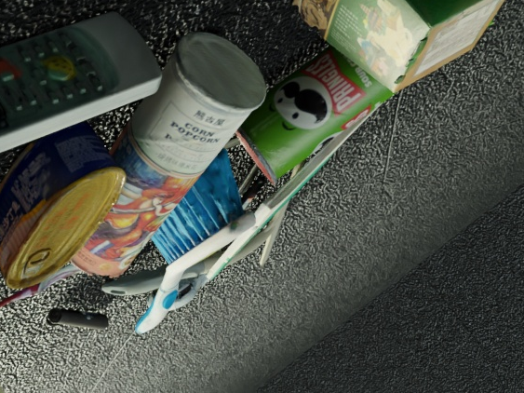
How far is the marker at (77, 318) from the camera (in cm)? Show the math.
Opposite edges: (47, 315), (109, 322)
Actual size across the view ≈ 7.1 cm
Apparent size = √((109 - 47)² + (322 - 315)²) = 62 px
Focal length ≈ 850 px
Distance from the camera = focal length · actual size / apparent size = 850 · 7.1 / 62 = 97.3 cm
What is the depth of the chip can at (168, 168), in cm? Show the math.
Opposite edges: (243, 50), (71, 261)
Actual size across the view ≈ 20.7 cm
Apparent size = √((243 - 71)² + (261 - 50)²) = 272 px
Distance from the camera = focal length · actual size / apparent size = 850 · 20.7 / 272 = 64.7 cm
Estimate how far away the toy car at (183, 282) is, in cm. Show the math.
Opposite edges: (147, 307), (219, 250)
Actual size across the view ≈ 11.8 cm
Apparent size = √((219 - 147)² + (307 - 250)²) = 92 px
Distance from the camera = focal length · actual size / apparent size = 850 · 11.8 / 92 = 109.0 cm
